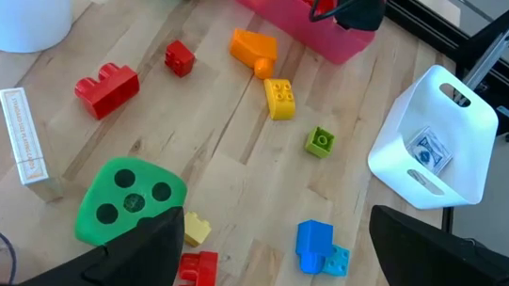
For an arm entering from the right edge of the camera's view, which of the blue brick near (337, 262) or the red die near (180, 58) is first in line? Format: JSON Answer: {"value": "the blue brick"}
Tapping the pink bin near (337, 42) on its right edge sends it which way, toward the centre or away from the centre of the image? Format: JSON Answer: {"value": "toward the centre"}
Could the gripper sweep through the whole left half of the photo and hit the blue brick near (337, 262)? Format: JSON Answer: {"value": "no"}
With x growing to the right, is centre_x minus the pink bin near (337, 42)'s x greater than zero? Format: JSON Answer: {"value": "no"}
